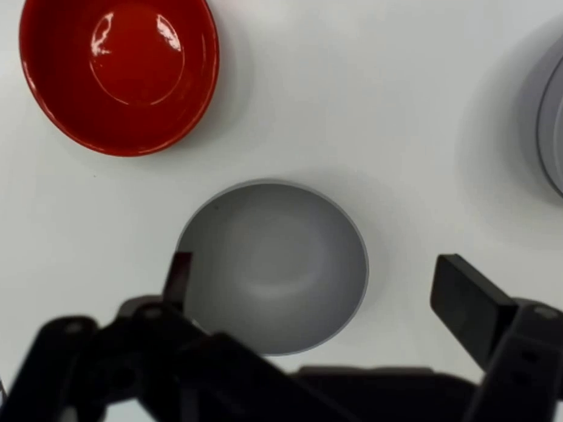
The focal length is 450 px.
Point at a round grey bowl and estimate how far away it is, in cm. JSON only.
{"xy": [277, 281], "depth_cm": 47.0}
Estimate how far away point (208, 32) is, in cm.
35.0
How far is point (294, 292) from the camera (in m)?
0.468
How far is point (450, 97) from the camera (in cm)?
39.6
